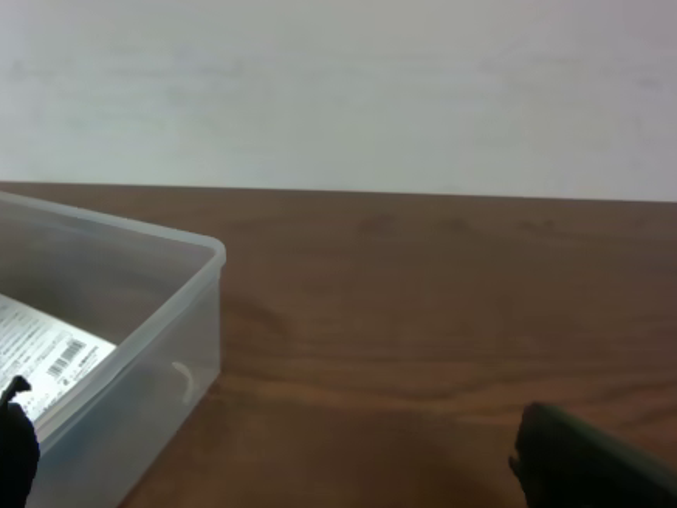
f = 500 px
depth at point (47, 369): 27.7 cm
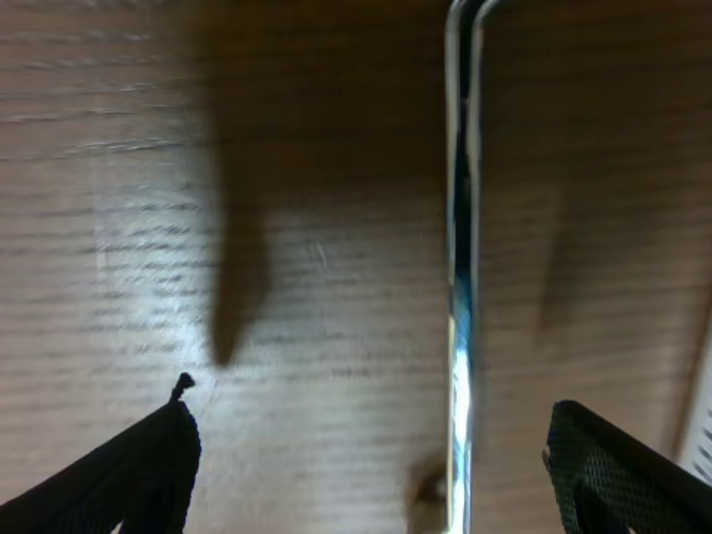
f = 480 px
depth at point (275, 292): 10.1 cm
